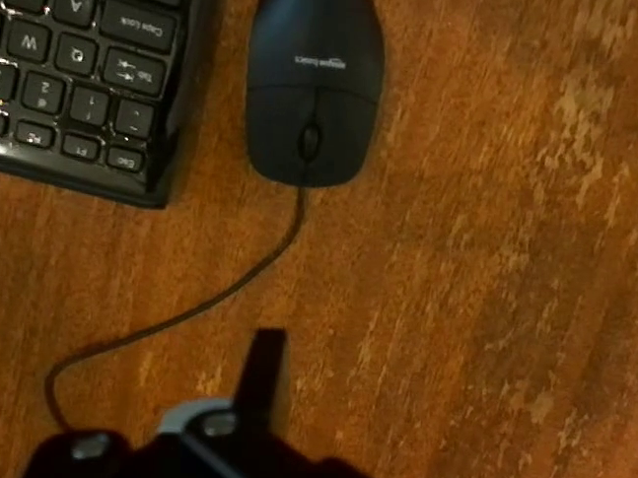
Query: Can you tell if the mouse at [316, 60] is more than 200 mm away from the camera?
[A] Yes
[B] No
Result: [A]
Query: Does the camera see pixel [360, 280] from a shorter distance than pixel [182, 11]?
[A] Yes
[B] No
Result: [B]
Query: farther from camera: pixel [35, 75] or pixel [414, 111]?
[A] pixel [35, 75]
[B] pixel [414, 111]
Result: [B]
